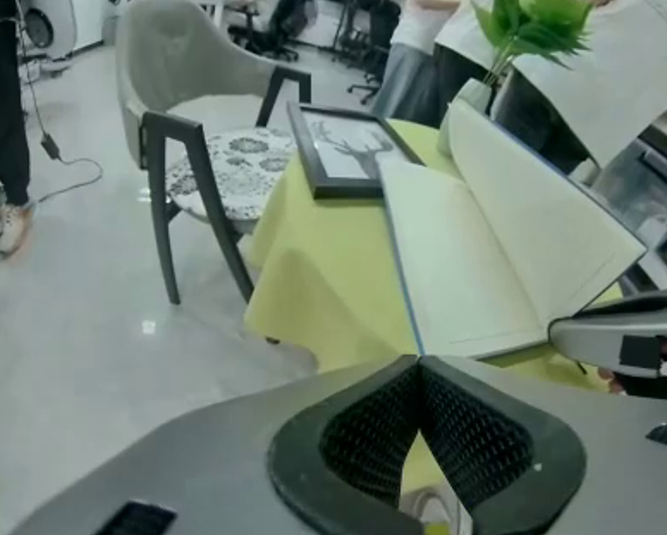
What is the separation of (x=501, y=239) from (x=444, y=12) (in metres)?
1.54

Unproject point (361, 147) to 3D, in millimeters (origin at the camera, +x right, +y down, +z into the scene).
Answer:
(30, -149, 301)

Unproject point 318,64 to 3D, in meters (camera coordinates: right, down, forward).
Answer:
(-0.399, -3.026, 3.317)

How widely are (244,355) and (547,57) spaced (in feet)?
3.05

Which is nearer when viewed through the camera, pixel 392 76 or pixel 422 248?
pixel 422 248

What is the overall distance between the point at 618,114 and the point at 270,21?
3.00m

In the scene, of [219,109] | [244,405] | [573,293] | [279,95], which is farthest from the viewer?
[219,109]

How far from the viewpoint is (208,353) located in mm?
765

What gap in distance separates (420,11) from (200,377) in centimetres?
188.1

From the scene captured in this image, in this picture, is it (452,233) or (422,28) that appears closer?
(452,233)

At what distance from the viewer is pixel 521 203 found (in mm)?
176

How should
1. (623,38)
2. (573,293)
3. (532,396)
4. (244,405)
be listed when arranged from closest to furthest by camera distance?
(532,396) < (244,405) < (573,293) < (623,38)

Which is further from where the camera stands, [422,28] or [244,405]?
[422,28]

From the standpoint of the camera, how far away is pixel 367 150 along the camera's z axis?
0.30 meters

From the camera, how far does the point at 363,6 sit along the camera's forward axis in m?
3.25

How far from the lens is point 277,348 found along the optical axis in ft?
2.63

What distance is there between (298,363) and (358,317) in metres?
0.67

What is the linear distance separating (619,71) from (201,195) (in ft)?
2.99

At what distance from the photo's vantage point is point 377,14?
6.668 feet

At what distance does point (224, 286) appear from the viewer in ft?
2.96

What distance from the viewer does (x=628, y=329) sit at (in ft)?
0.26

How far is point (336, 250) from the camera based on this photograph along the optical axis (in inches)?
7.80

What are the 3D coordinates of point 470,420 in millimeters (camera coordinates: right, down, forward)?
(39, 50, 70)
